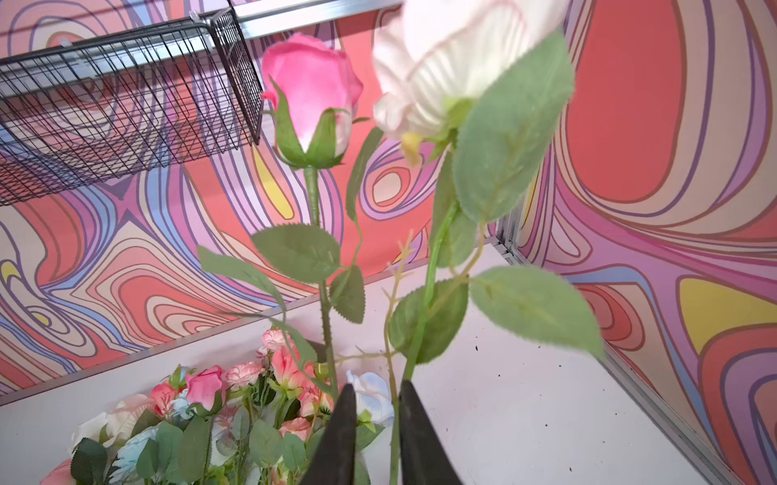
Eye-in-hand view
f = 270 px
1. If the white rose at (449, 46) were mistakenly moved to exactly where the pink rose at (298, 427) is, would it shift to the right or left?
left
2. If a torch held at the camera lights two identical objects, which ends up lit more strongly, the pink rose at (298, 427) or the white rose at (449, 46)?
the white rose
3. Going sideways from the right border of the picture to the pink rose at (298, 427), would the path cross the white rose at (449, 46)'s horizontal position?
yes
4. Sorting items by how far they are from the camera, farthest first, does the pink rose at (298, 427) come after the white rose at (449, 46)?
no
